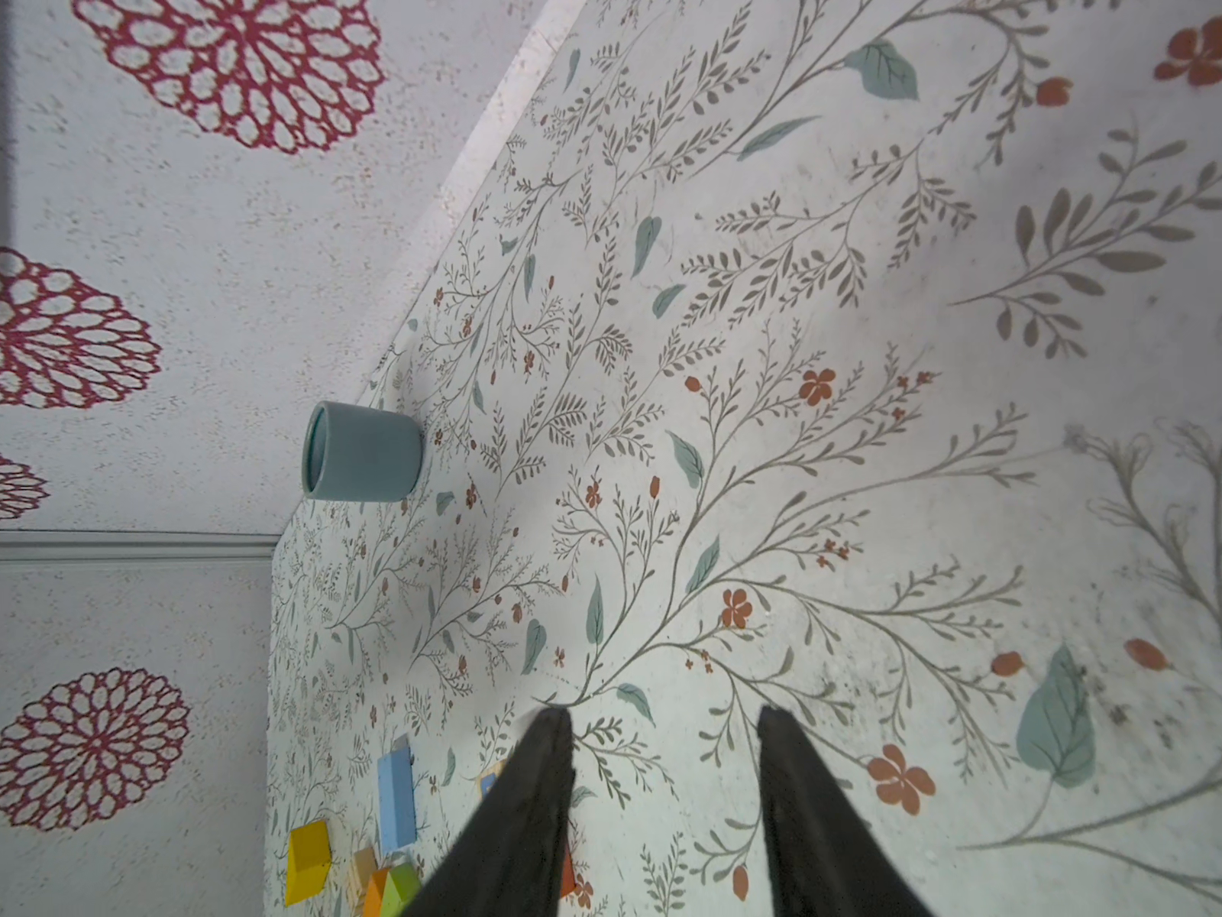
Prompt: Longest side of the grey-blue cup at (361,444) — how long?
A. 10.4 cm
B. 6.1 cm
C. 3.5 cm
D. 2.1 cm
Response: A.

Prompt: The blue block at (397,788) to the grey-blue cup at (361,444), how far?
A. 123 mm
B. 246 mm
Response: B.

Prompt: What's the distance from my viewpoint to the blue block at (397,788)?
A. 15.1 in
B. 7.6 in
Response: A.

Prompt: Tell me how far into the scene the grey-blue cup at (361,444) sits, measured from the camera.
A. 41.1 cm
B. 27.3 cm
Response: A.

